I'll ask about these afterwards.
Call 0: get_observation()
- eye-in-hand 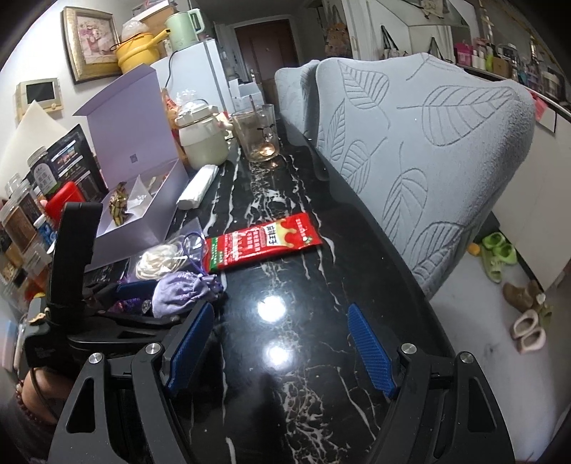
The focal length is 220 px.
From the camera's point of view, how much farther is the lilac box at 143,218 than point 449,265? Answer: 3.0 in
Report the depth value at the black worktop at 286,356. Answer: 6.2 in
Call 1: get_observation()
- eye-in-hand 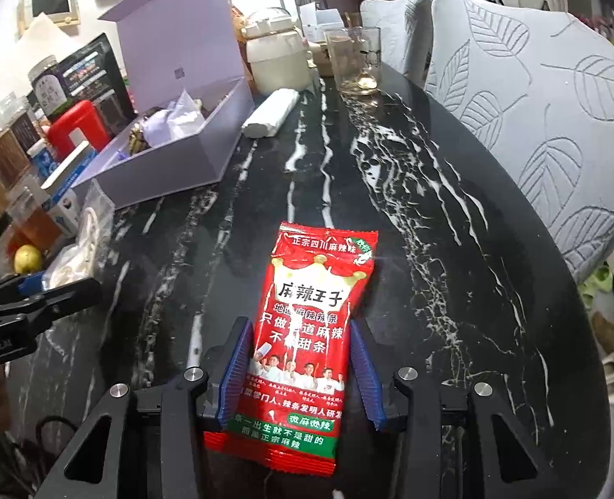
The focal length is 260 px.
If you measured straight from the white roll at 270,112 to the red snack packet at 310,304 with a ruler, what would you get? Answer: 10.8 in
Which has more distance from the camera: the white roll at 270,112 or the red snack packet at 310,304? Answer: The white roll
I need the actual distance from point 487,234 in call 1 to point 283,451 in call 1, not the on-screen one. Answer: 7.1 in
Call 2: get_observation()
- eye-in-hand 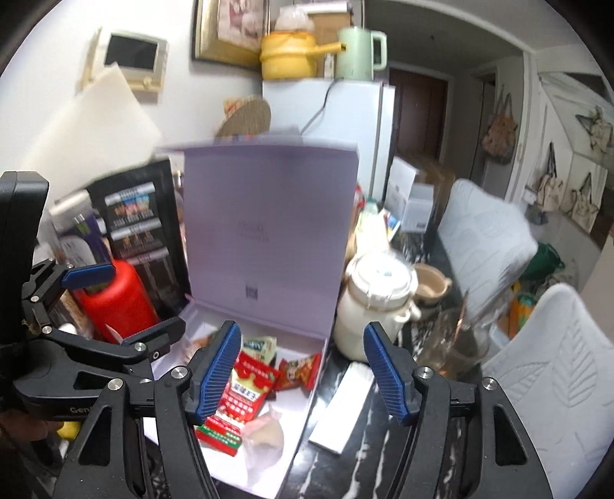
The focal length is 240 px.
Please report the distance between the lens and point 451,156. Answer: 105.1 in
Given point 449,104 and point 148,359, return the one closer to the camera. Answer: Point 148,359
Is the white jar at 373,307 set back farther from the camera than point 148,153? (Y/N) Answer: N
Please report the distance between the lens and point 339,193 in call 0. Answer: 11.7 in
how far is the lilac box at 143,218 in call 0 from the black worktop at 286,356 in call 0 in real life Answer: 9.9 in
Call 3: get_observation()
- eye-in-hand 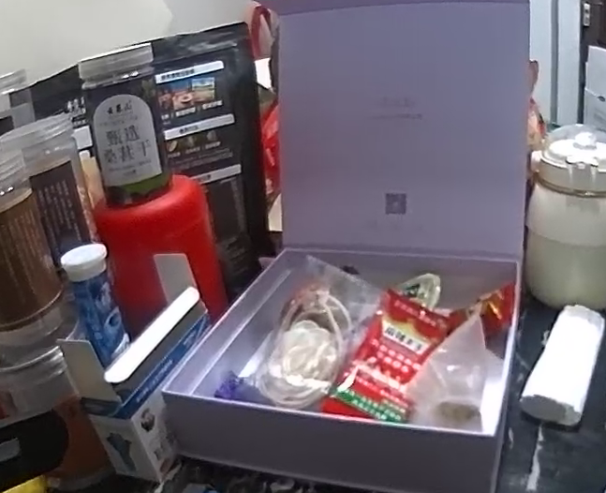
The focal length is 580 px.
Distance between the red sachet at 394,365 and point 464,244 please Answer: 5.5 in
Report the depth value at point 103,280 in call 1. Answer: 7.6 in
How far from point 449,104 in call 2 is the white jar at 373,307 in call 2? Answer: 150.0 in
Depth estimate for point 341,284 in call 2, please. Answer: 12.3 in
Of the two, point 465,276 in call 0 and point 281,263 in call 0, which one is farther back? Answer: Point 465,276 in call 0
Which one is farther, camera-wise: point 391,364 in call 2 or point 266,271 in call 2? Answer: Point 266,271 in call 2
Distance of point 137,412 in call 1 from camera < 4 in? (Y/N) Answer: Y
